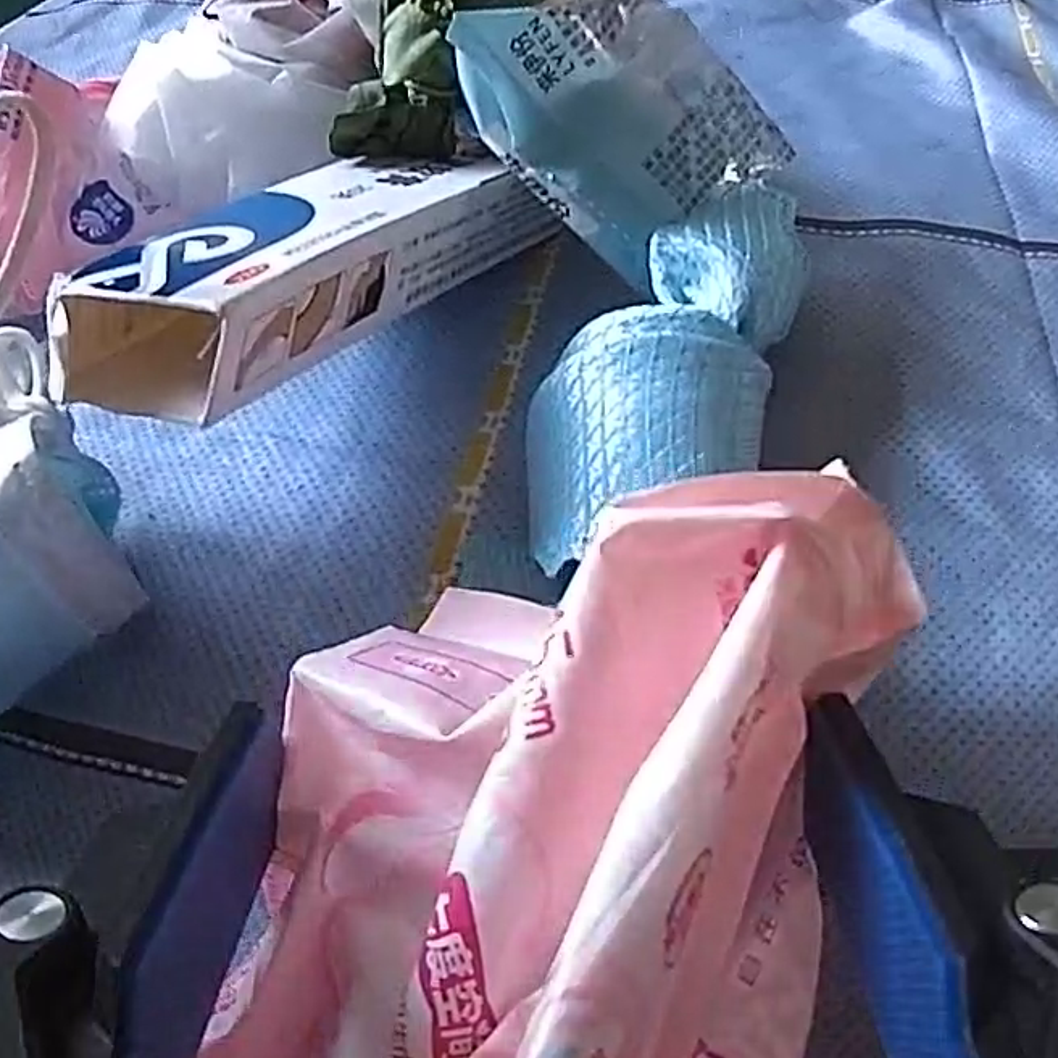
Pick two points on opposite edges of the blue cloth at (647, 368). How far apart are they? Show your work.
True span ≈ 3.8 cm
Opposite edges: (588, 322), (759, 455)
Span in pixels = √((759 − 588)² + (455 − 322)²) = 217 px
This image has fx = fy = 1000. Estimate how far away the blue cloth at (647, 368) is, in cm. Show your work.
Distance from the camera = focal length × true span / span in pixels = 1000 × 3.8 / 217 = 17.5 cm
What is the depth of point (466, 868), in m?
0.096
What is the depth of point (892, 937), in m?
0.078
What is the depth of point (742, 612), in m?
0.105
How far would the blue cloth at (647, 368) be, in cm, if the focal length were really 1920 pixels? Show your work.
Distance from the camera = focal length × true span / span in pixels = 1920 × 3.8 / 217 = 33.6 cm
